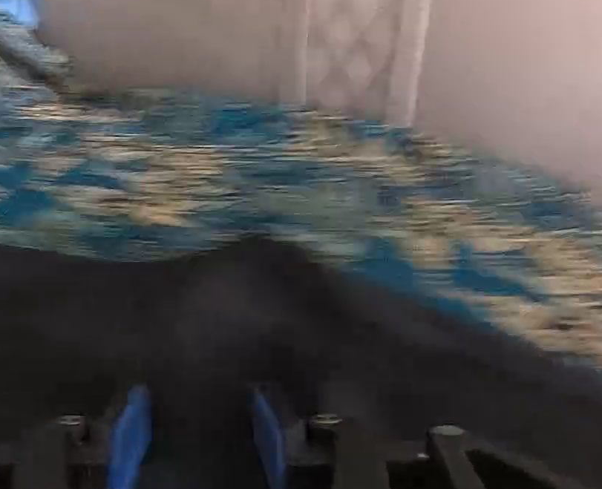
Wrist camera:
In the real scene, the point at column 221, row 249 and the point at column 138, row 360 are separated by 5.7 cm, point to point.
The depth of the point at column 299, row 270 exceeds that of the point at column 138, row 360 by 2.7 cm.
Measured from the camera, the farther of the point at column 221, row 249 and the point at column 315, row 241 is the point at column 315, row 241.
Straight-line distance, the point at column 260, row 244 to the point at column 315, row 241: 5.7 cm.
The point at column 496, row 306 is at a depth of 22.5 cm.
